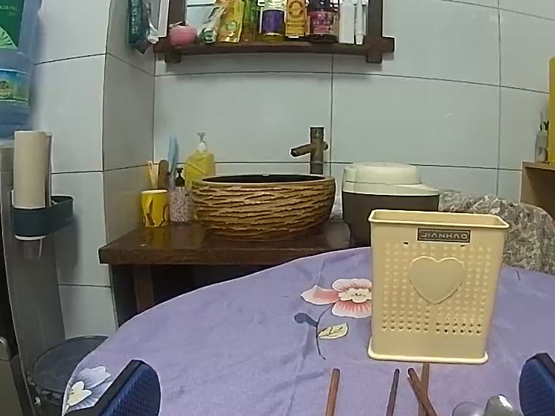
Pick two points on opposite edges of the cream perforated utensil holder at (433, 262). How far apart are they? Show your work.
Real size ~ 12.8 cm
Opposite edges: (372, 284), (495, 290)
Size in pixels = sqrt((495 - 372)**2 + (290 - 284)**2) = 123 px
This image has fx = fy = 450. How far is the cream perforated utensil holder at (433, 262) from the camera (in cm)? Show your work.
Depth = focal length * real size / size in pixels = 450 * 12.8 / 123 = 46.8 cm
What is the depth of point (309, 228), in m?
1.11
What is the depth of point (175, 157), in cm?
136.1
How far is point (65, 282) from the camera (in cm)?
102.6
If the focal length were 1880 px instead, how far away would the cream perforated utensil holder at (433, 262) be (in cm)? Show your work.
Depth = focal length * real size / size in pixels = 1880 * 12.8 / 123 = 195.6 cm
